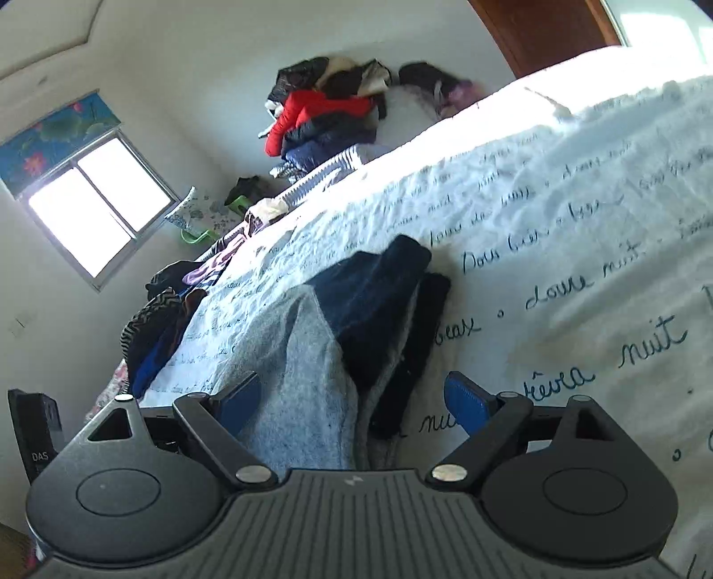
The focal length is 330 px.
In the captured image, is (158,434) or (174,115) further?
(174,115)

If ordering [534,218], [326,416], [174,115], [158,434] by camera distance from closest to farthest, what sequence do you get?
[158,434], [326,416], [534,218], [174,115]

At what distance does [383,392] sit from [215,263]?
3.901 feet

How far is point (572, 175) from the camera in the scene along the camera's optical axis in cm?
24.5

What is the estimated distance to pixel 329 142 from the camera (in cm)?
171.2

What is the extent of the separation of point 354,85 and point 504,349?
80.32 inches

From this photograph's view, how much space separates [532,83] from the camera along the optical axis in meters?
0.46

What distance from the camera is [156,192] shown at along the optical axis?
2374 mm

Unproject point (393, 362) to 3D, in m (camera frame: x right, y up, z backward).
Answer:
(0.026, -0.042, -0.207)

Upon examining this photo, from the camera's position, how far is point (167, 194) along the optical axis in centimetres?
244.9

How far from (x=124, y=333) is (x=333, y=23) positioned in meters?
2.35

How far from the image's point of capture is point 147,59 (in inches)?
81.05

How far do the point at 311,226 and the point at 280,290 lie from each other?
0.646 feet

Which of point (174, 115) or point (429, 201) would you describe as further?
point (174, 115)

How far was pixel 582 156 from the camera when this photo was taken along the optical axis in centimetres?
25.2

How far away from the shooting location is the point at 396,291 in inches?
9.30

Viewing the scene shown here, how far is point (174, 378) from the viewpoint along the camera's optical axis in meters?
0.56

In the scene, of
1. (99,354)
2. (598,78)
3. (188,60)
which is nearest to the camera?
(598,78)

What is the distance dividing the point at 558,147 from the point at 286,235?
0.56 metres

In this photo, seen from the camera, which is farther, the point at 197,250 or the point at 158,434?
the point at 197,250

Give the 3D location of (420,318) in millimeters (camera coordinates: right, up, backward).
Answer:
(48, -15, -234)

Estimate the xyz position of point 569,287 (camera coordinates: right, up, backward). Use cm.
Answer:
(14.1, 0.6, -18.5)

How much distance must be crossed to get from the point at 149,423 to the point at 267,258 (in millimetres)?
608
